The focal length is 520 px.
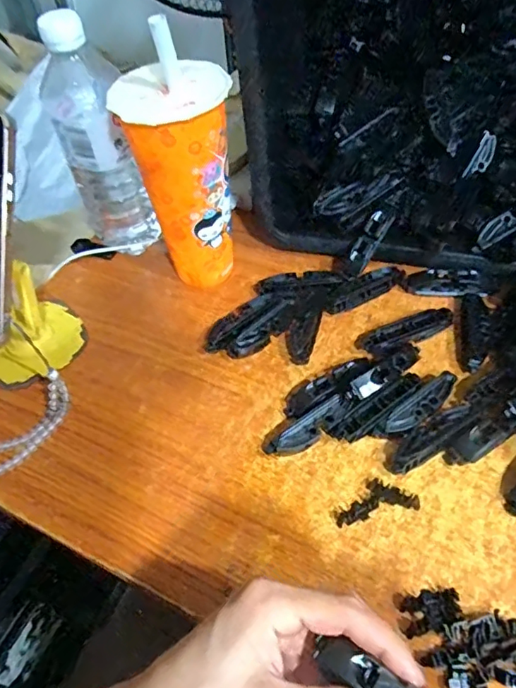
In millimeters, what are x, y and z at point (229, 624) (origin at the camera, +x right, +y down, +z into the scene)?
(-12, 120, 222)

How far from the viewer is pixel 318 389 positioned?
402 mm

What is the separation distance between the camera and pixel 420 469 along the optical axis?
370 millimetres

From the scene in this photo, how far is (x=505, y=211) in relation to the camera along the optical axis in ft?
1.457

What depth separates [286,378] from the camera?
0.427m

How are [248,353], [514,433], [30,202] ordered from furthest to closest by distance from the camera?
[30,202], [248,353], [514,433]

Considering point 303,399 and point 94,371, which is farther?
point 94,371

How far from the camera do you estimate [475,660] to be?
11.42 inches

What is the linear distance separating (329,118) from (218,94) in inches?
5.48

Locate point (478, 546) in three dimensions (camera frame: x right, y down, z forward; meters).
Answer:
(0.143, 0.131, 0.335)

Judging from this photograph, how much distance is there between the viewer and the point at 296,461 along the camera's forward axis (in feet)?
1.254

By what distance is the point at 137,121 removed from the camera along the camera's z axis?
36.7cm

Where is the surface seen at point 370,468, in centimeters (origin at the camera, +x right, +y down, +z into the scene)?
(8.2, 9.0, 37.4)

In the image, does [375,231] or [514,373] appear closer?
[514,373]

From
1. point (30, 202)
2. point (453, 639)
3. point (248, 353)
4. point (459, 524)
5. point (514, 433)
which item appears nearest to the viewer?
point (453, 639)

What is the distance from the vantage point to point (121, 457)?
0.398 meters

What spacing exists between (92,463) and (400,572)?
0.766 ft

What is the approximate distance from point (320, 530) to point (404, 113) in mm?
357

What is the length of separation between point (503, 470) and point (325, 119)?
12.92 inches

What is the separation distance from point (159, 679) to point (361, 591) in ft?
0.498

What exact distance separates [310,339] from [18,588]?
50.2 centimetres

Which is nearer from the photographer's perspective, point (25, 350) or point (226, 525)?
point (226, 525)

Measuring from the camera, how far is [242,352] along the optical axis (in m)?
0.442
